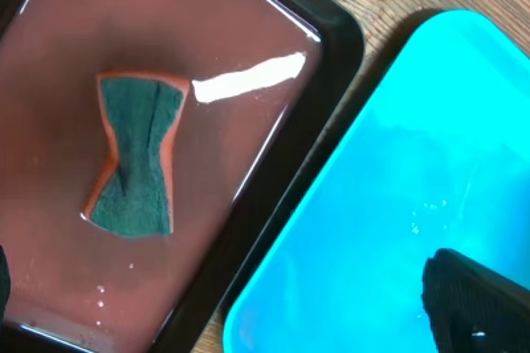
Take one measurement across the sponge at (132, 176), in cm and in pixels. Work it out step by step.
Real span ≈ 9.5 cm
Endpoints: (126, 237), (144, 72)
Apparent span = sqrt((144 - 126)^2 + (237 - 72)^2) = 166 px
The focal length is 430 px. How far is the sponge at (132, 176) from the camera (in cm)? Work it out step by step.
Depth = focal length * real span / apparent span = 430 * 9.5 / 166 = 24.6 cm
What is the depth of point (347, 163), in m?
0.304
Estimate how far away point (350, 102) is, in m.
0.298
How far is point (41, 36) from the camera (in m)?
0.244
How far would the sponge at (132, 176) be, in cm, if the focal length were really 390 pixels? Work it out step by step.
Depth = focal length * real span / apparent span = 390 * 9.5 / 166 = 22.3 cm
